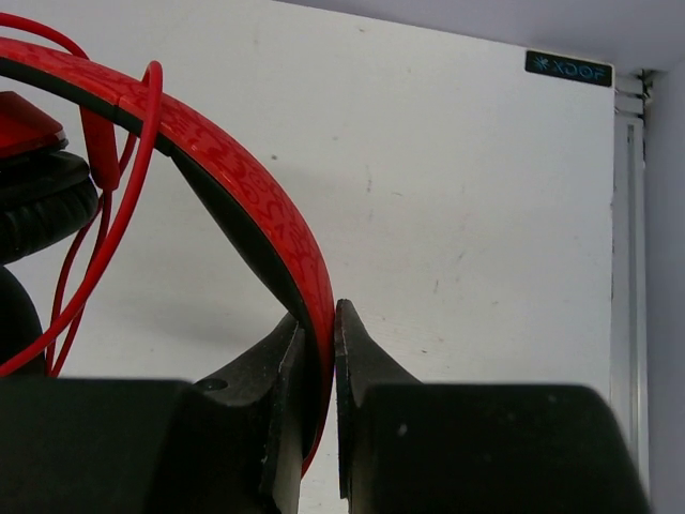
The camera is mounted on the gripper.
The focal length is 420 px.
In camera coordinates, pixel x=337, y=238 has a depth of 45 cm.
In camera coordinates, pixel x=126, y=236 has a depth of 45 cm.
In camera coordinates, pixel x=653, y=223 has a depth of 49 cm.
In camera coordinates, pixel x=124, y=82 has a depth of 10 cm.
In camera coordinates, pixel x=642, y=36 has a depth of 49 cm.
